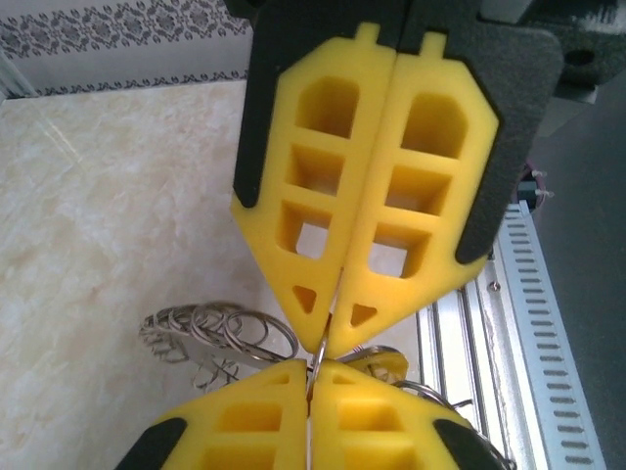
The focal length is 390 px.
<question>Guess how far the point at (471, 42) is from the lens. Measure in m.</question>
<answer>Approximately 0.064 meters.</answer>
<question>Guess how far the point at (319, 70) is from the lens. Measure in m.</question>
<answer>Approximately 0.070 meters.</answer>
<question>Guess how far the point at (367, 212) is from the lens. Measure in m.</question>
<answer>Approximately 0.074 meters.</answer>
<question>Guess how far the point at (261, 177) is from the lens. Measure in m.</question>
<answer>Approximately 0.078 meters.</answer>
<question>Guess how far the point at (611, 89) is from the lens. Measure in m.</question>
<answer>Approximately 0.494 meters.</answer>
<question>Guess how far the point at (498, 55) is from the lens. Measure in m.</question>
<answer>Approximately 0.064 meters.</answer>
